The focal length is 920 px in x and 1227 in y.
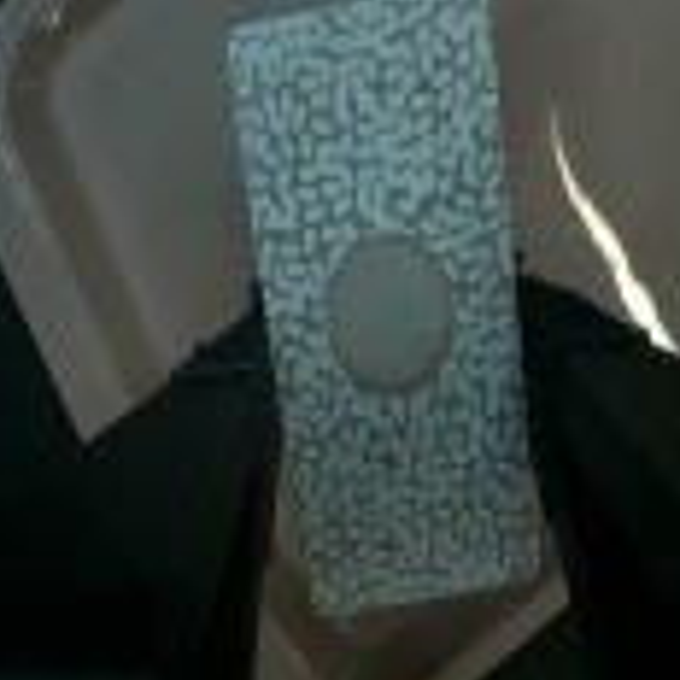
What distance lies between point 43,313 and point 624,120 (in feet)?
0.413

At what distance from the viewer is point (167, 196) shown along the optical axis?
0.644 ft

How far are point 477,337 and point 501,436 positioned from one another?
0.011m

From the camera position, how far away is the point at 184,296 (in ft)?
0.659

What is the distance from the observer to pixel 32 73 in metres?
0.189

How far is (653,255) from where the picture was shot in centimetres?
19.8

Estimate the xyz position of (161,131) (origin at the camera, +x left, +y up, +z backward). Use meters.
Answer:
(0.038, 0.033, -0.194)

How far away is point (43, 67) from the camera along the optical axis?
0.190m

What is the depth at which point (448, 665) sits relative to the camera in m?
0.197

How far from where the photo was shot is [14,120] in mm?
188

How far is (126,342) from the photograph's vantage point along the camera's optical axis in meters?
0.198

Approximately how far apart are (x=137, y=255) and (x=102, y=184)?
1.4 cm

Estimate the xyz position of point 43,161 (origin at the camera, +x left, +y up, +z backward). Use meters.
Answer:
(0.062, 0.028, -0.192)

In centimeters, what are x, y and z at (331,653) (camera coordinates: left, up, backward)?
(0.2, -5.0, -20.6)

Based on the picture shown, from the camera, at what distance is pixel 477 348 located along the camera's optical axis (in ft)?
0.419
